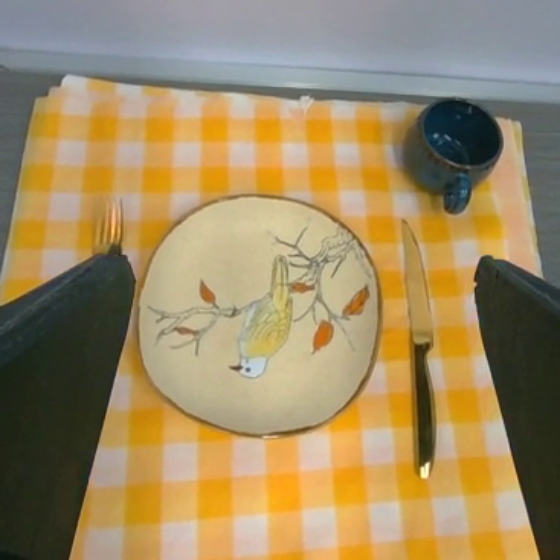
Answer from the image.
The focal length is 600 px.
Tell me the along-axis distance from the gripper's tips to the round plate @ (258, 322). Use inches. 6 inches.
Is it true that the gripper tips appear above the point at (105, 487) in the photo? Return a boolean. True.
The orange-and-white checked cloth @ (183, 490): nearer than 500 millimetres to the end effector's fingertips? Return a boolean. True
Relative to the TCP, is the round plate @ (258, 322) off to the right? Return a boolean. False
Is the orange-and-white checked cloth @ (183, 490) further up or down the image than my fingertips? Down.
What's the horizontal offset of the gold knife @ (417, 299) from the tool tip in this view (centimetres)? Right by 9 centimetres.
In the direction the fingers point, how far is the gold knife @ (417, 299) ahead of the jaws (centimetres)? 18 centimetres.
